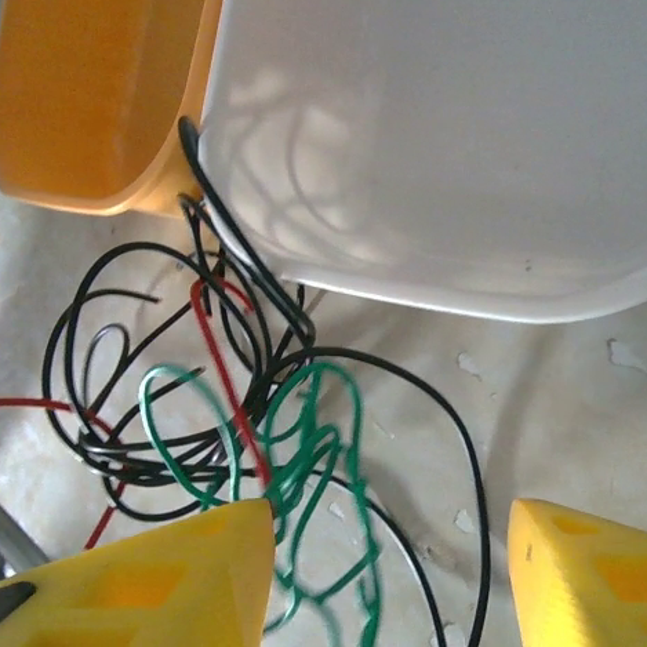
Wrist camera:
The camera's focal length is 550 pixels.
(1) If the robot turned its wrist camera as little as possible so that the orange tray seen at (101, 64) ended up dead centre, would it turn left or right?
Solution: left
(2) Rotating the image by a half turn, which half holds the white tray seen at (535, 153), left or right?
Solution: left
